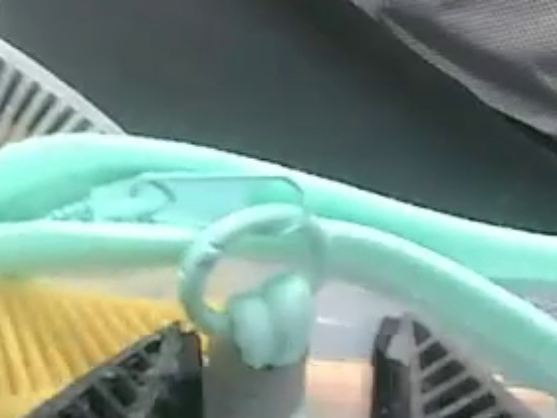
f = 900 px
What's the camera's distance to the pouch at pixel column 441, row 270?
I'd say 149 millimetres.
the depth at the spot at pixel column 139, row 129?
Around 447 millimetres.
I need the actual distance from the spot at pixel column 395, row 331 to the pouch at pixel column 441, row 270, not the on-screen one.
About 31 millimetres, straight-line.
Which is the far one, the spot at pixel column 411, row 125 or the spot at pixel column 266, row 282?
The farther one is the spot at pixel column 411, row 125.
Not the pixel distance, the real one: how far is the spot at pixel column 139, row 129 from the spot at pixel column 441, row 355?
348 millimetres or so.
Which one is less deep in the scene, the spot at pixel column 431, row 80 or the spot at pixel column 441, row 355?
The spot at pixel column 441, row 355 sits closer.
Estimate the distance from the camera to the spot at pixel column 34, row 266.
I'd say 133 millimetres.
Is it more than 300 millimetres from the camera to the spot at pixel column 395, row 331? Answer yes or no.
no
